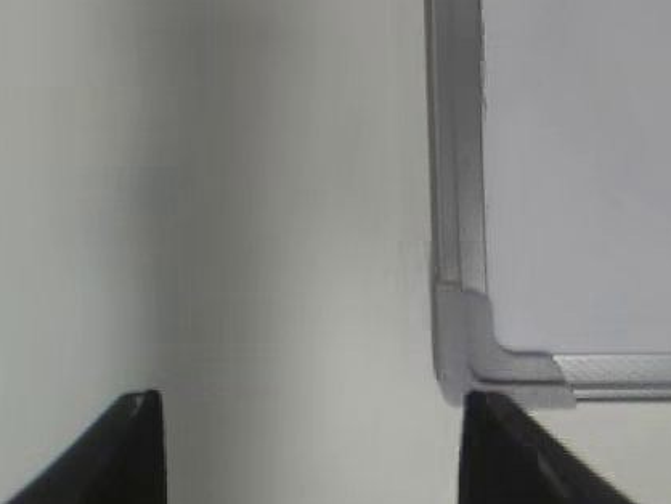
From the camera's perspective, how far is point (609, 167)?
0.308m

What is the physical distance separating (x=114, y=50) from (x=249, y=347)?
0.441 feet

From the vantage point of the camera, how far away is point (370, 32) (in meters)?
0.316

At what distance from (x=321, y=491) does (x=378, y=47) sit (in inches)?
7.04

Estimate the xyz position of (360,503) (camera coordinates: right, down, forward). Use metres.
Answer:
(0.010, 0.100, 0.317)

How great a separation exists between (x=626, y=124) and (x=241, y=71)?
15.0 cm

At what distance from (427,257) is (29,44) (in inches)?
7.35

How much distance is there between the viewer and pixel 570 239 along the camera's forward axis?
1.014 feet

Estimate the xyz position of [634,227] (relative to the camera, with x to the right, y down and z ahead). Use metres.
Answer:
(0.112, -0.009, 0.308)

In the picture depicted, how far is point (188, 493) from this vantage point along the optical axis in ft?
1.049

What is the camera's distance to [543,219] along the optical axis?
0.310m

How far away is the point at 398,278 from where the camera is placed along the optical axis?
316 millimetres

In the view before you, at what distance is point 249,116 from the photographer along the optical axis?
0.319 m

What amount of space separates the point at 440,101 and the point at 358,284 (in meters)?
0.079

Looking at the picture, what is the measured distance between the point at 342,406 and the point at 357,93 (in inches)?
4.94

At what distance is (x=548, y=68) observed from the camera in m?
0.309

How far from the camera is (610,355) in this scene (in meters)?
0.308

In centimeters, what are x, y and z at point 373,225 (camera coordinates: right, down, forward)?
(1.5, -1.1, 31.7)
